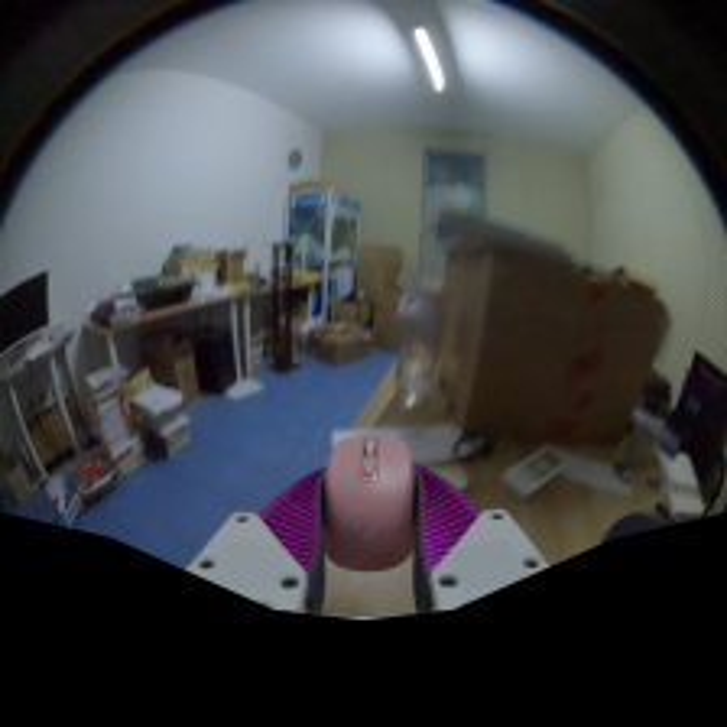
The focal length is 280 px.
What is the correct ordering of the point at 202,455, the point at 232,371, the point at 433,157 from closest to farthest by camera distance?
the point at 202,455 → the point at 232,371 → the point at 433,157

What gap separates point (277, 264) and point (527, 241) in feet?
7.573

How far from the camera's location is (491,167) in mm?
2840

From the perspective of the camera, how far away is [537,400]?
1.336ft

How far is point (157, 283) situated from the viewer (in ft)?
4.657

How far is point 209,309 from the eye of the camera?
2.262m

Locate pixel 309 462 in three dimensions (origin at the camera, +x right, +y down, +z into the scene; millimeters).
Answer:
(-285, 524, 1415)

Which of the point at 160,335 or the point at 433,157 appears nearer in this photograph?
the point at 160,335

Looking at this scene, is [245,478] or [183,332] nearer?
[245,478]

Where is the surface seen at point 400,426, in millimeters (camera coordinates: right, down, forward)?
(64, 112, 486)

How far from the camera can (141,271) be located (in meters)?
1.525

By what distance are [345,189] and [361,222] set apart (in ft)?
1.981

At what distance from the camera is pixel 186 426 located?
4.483ft

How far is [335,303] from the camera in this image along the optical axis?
3179 mm

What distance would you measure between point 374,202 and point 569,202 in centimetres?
281.7

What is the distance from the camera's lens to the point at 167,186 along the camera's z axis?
147.6 centimetres

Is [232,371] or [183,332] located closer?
[183,332]

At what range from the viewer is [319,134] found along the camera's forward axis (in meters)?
3.302

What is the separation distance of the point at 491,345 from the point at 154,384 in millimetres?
1925

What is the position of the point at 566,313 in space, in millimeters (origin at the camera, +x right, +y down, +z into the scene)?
(312, -77, 351)

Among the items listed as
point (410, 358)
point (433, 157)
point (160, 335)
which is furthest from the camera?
point (433, 157)

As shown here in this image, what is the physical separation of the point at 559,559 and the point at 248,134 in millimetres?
3588

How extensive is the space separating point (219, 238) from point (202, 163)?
0.803m
